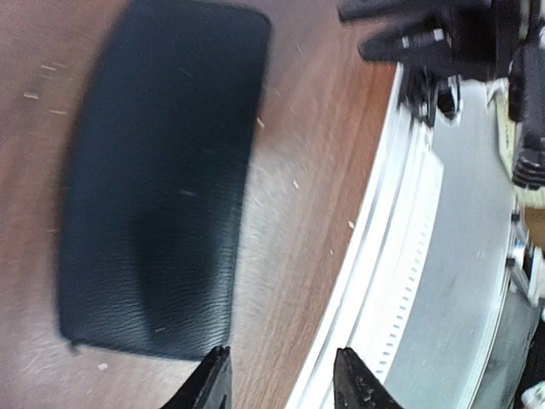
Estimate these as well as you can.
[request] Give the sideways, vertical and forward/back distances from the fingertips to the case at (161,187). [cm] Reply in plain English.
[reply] The hand-frame displacement from the fingertips to the case at (161,187) is 6.4 cm to the left, 4.0 cm up and 7.1 cm forward.
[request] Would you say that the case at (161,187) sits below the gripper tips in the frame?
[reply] No.
